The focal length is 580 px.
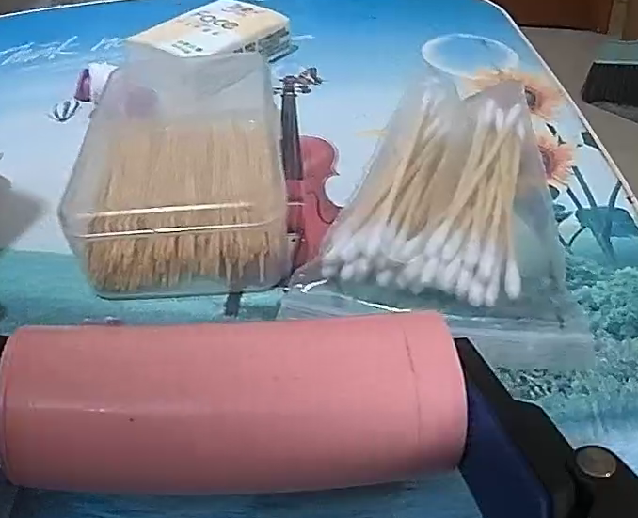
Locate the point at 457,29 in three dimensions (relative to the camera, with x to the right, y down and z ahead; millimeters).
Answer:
(78, -120, 288)

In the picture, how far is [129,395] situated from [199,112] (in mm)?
107

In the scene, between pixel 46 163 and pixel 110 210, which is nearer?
pixel 110 210

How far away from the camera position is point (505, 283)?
0.149 m

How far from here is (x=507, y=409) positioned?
0.094 metres

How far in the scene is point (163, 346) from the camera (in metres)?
0.104

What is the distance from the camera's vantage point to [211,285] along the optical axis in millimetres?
158

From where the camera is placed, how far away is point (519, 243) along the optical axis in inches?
6.05

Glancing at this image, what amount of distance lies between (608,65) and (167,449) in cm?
136.5

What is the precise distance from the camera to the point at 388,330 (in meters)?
0.109

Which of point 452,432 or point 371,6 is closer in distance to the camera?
point 452,432

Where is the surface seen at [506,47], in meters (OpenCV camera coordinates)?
(0.100, -0.105, 0.272)

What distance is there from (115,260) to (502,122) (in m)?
0.125

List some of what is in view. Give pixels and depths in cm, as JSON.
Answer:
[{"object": "pink cylinder", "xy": [228, 410], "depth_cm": 9.6}, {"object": "tissue pack", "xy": [206, 32], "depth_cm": 23.6}]

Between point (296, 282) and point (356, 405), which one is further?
point (296, 282)

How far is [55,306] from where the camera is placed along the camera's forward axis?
15.4 centimetres

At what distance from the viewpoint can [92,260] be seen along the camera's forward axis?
5.93 inches

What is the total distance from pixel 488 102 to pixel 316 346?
114 mm
